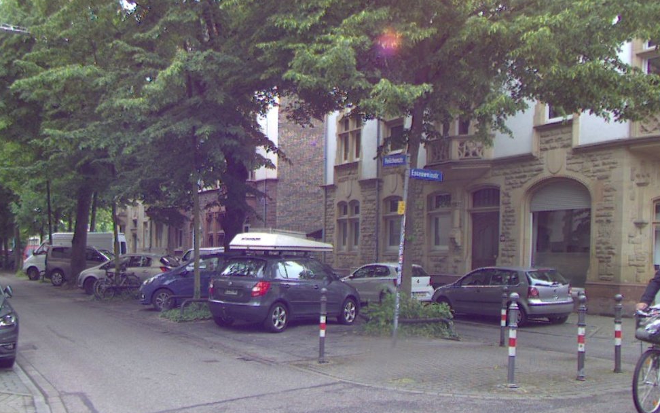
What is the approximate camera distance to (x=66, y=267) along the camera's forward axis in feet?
84.8

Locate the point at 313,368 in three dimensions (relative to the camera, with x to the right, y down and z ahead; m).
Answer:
(-0.22, 1.98, 8.50)

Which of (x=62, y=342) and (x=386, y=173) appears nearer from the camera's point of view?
(x=62, y=342)

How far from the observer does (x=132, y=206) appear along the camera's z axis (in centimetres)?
5748

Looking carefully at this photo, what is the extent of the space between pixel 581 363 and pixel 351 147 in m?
21.6

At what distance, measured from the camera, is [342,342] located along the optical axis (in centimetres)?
1090

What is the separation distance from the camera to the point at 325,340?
35.8 ft

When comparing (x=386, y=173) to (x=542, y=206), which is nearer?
(x=542, y=206)

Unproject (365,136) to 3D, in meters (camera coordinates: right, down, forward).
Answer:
(1.37, -2.79, 29.22)

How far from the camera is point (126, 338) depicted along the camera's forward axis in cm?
1103

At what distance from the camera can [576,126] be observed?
68.5 ft

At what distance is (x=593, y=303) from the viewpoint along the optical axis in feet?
65.7

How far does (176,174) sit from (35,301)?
590cm

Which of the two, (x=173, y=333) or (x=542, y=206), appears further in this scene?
(x=542, y=206)

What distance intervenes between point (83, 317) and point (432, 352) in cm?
794

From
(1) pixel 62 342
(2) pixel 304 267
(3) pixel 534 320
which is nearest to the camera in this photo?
(1) pixel 62 342

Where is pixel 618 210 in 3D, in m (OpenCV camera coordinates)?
(7.58, 0.16, 19.79)

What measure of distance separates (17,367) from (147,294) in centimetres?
867

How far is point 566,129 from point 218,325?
41.9 ft

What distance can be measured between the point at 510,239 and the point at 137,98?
14160 mm

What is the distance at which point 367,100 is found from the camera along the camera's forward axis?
36.3 ft

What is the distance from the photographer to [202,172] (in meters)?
14.6

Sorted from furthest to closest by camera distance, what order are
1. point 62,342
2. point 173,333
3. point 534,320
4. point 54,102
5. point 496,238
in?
point 54,102, point 496,238, point 534,320, point 173,333, point 62,342
